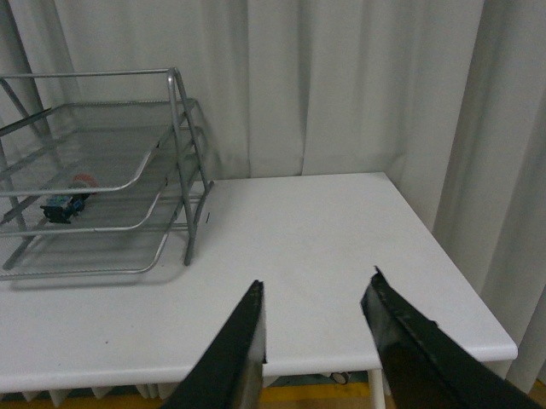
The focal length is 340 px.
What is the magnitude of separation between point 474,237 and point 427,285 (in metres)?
0.397

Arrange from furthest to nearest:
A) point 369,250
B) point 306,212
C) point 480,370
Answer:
point 306,212 → point 369,250 → point 480,370

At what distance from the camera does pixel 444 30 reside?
0.581 metres

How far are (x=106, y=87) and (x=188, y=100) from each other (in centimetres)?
15.5

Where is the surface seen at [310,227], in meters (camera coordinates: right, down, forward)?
(0.065, 0.034, 0.600)

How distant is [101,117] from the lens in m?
0.659

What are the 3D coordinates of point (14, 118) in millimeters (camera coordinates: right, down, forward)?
(-508, -176, 659)

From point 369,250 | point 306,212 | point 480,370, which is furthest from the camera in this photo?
point 306,212

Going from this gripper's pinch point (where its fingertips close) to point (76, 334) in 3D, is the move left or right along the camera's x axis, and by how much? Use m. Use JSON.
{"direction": "left", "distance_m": 0.250}

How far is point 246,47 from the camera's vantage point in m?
0.621

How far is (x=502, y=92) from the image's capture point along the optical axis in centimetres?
64.7

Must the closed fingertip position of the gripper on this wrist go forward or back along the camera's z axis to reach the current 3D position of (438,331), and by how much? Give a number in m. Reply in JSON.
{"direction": "back", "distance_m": 0.026}

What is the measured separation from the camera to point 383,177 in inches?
29.90

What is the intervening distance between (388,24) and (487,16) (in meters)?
0.173

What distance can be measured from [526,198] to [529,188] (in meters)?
0.021

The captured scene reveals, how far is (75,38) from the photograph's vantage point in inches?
23.25

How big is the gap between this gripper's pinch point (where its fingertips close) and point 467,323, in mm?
405

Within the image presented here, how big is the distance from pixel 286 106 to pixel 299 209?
0.209 m

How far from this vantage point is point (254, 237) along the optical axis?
22.75 inches

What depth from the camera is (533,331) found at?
0.818 meters

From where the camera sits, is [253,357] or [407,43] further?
[407,43]

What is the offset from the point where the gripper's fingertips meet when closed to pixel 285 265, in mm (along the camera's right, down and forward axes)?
(10, 64, 416)

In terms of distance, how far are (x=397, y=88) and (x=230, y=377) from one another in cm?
71.3

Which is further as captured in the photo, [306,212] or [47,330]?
[306,212]

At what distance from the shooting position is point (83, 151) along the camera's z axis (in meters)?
0.666

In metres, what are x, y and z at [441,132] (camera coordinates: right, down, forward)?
(0.323, -0.147, 0.649)

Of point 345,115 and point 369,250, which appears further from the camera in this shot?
point 345,115
